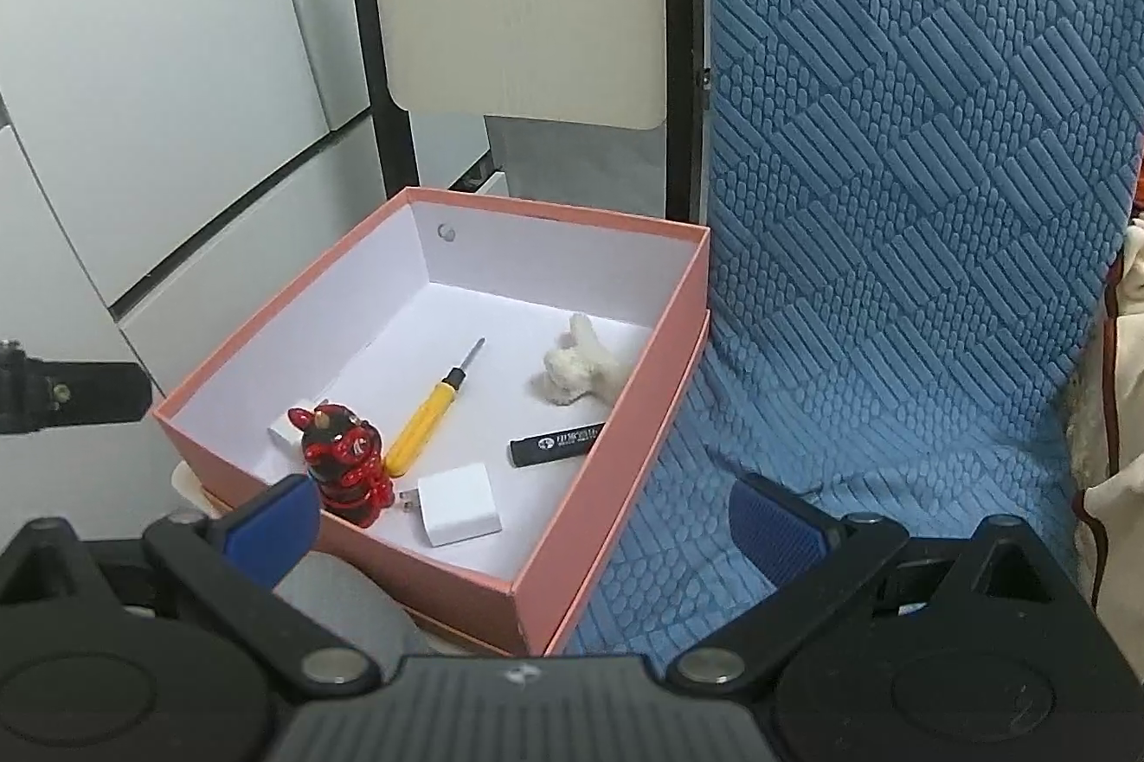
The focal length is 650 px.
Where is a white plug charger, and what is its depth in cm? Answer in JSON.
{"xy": [454, 501], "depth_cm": 42.9}
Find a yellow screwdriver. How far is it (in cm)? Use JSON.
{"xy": [426, 419], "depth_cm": 51.0}
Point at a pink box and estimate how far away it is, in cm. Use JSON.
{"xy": [440, 270], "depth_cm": 65.8}
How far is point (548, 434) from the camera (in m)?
0.490
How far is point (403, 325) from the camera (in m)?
0.628
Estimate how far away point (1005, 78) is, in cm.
32.6
